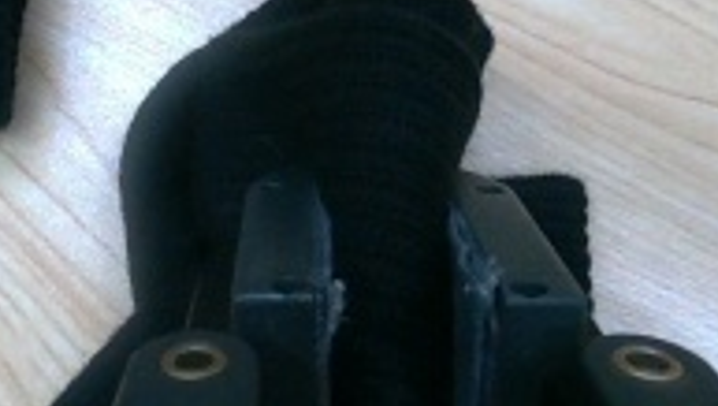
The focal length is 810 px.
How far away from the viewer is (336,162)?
94mm

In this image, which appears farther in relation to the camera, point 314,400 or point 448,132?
point 448,132

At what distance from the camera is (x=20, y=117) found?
0.130 metres

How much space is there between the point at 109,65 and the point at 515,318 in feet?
0.292

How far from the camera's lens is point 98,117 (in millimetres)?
131

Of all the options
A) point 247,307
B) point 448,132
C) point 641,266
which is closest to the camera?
point 247,307

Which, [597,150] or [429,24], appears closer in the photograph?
[429,24]

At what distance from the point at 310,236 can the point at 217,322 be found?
0.52 inches

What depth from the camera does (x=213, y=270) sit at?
9.3 cm

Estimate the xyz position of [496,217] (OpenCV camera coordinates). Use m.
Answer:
(0.015, 0.002, 0.089)

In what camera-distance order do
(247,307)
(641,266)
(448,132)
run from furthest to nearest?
(641,266), (448,132), (247,307)

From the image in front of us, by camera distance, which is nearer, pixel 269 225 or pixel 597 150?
pixel 269 225

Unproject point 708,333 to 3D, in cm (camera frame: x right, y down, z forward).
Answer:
(5.1, 1.9, 12.2)

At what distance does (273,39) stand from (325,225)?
2.6 centimetres

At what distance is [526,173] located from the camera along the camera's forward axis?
0.431 ft

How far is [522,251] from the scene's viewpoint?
0.271 feet

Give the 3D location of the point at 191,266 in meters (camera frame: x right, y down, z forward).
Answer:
(-0.020, 0.008, 0.096)

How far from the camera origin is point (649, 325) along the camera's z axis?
0.122m

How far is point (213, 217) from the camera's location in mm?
98

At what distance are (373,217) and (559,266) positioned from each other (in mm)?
21

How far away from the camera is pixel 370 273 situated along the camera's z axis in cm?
9.0

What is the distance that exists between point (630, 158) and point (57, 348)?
9.4 cm

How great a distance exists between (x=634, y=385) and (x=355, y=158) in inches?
1.55
